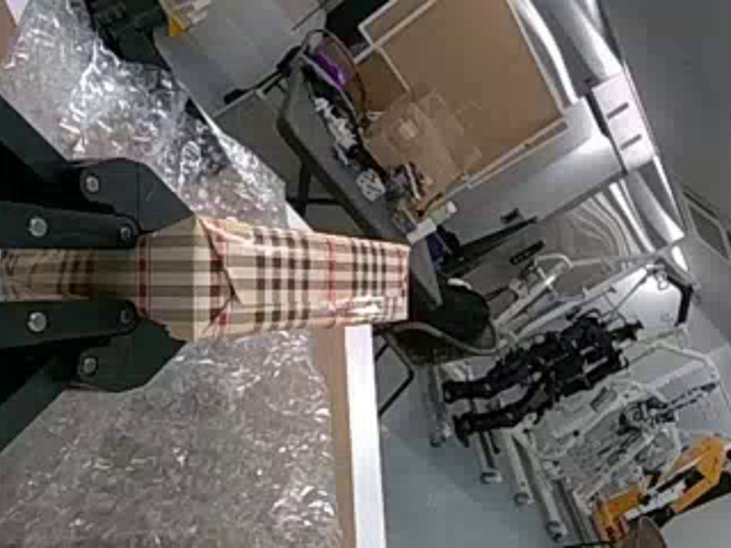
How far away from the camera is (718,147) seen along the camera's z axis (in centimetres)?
373.9

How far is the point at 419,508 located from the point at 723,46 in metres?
3.356

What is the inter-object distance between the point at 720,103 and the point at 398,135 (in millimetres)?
2929

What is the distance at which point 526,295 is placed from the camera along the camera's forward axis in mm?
3642

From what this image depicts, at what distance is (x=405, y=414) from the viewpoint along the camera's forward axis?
113.59 inches

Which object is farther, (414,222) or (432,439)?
(432,439)

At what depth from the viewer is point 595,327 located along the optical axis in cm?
286.2

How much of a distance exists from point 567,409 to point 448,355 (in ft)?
11.505

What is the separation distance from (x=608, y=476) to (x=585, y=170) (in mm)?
3283

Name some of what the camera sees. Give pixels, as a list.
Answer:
- plaid box [309, 277]

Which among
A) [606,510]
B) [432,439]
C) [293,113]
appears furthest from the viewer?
[606,510]

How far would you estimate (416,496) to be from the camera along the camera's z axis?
2498 millimetres

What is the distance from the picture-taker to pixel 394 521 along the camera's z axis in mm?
2223

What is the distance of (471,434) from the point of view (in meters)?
3.344

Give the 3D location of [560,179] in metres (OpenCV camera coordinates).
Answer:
(2.243, -1.089, 5.505)

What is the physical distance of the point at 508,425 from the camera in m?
3.233

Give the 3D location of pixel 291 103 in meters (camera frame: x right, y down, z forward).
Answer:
(-0.204, -0.476, 1.404)

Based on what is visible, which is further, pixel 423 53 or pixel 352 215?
pixel 423 53
